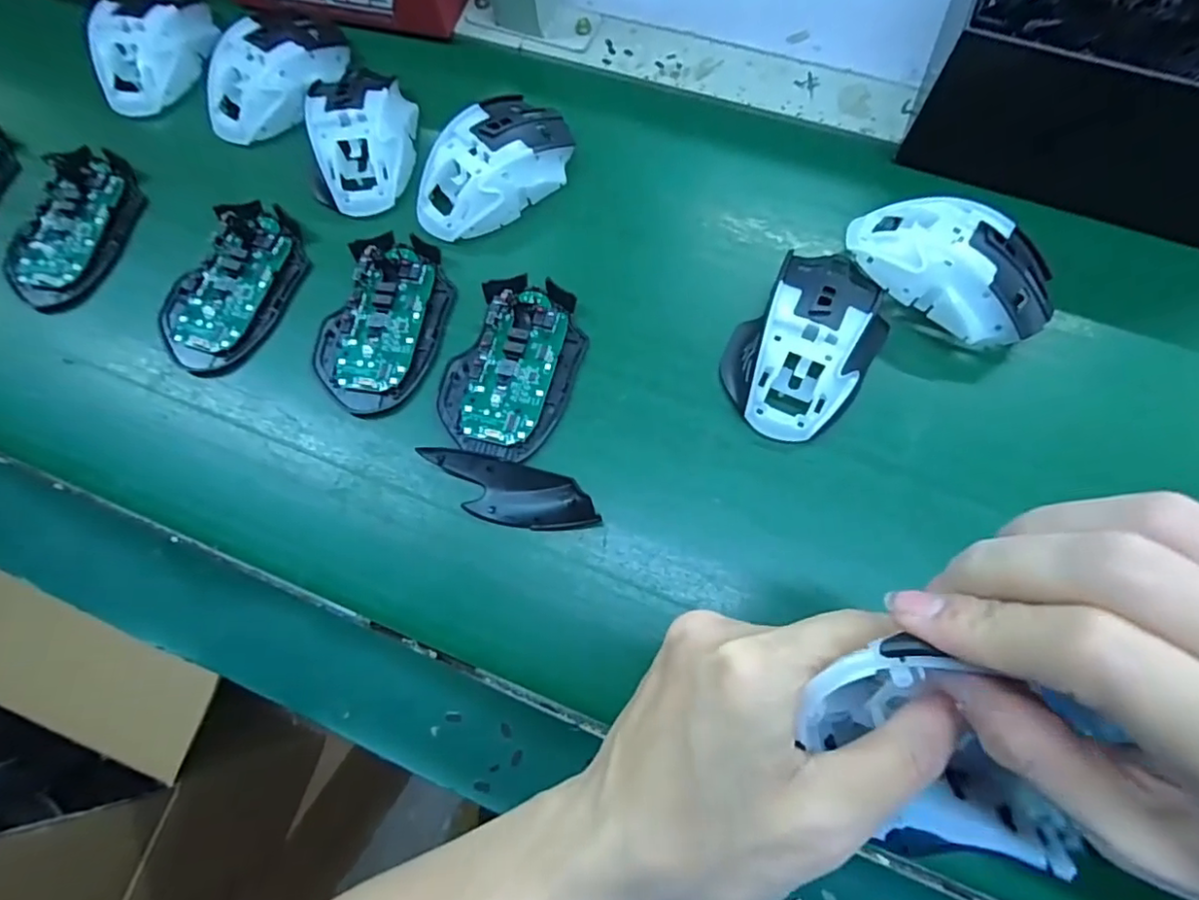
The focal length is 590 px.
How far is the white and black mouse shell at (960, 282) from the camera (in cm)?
33.6
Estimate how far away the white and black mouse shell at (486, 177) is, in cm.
37.9
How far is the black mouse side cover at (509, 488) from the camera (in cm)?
32.0
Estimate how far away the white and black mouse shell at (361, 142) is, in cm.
38.8
